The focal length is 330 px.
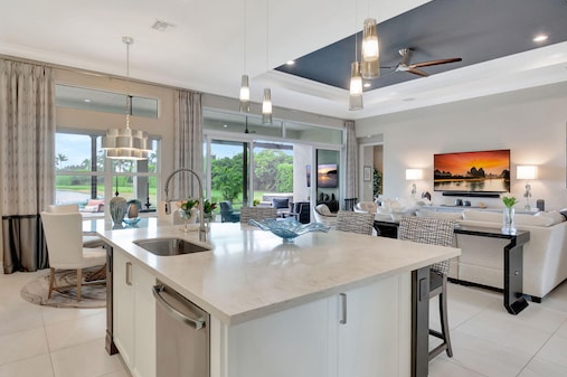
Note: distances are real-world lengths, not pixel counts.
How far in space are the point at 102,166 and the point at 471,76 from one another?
6.62m

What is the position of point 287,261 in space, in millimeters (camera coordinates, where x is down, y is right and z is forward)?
(375, 21, 1687)

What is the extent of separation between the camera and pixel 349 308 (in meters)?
1.50

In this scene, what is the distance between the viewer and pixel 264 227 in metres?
2.25

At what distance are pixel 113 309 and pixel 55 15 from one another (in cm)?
330

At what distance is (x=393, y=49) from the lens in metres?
4.98

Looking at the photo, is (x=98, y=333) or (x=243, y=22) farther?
(x=243, y=22)

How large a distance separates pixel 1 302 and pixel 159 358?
2.99 meters

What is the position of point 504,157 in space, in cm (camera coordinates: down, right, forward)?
(-60, 427, 655)

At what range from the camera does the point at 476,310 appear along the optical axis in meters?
3.28

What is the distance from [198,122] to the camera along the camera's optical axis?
20.3 feet

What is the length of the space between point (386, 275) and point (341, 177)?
7711 millimetres

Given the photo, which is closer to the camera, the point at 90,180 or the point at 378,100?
the point at 90,180

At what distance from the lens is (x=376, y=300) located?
1633 millimetres

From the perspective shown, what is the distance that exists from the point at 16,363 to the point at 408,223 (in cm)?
310

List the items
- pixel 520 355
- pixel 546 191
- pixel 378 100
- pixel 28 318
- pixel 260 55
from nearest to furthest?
pixel 520 355
pixel 28 318
pixel 260 55
pixel 546 191
pixel 378 100

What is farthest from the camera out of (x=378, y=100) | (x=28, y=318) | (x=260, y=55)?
(x=378, y=100)

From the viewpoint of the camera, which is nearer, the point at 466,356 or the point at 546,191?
the point at 466,356

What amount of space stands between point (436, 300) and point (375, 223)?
131 centimetres

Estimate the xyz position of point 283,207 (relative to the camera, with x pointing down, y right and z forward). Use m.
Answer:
(0.50, -0.01, 8.59)

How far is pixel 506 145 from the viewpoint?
6.58 m

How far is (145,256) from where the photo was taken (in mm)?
1710

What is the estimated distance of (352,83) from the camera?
2750 millimetres
